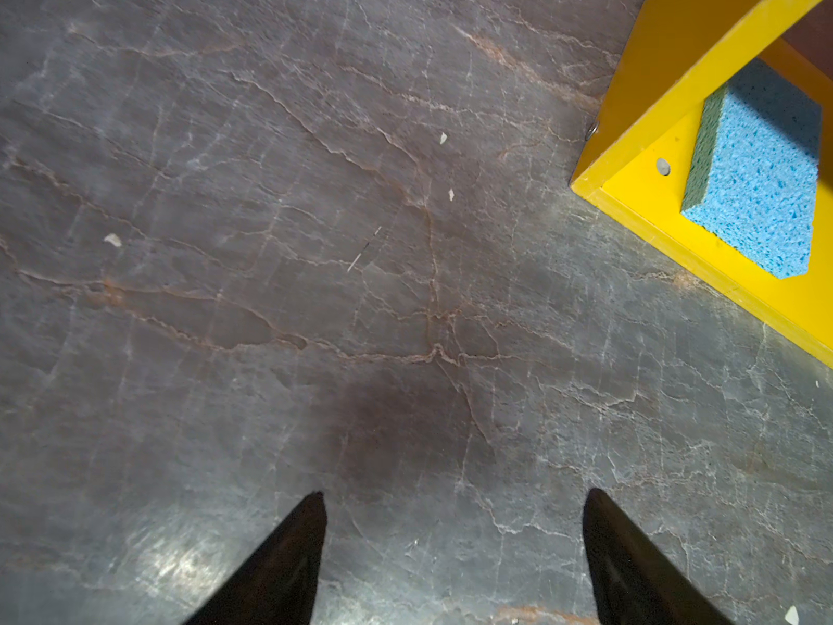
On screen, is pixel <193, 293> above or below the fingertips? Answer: Above
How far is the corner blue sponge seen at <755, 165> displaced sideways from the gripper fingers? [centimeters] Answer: 17.3 centimeters to the right
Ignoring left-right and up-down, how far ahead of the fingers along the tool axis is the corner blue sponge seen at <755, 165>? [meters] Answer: About 0.149 meters
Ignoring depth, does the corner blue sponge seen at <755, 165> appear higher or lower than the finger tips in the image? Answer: Higher
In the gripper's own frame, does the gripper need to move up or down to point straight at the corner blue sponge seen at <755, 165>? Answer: Up
